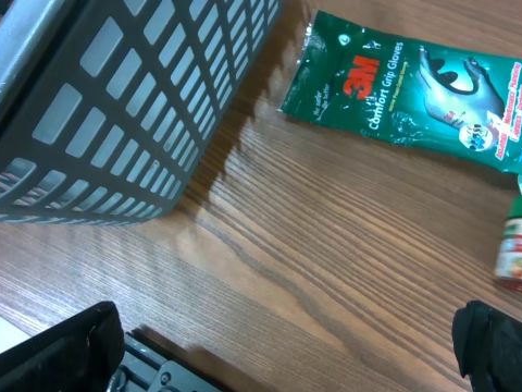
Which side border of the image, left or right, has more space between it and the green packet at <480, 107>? left
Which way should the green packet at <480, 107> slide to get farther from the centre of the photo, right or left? right
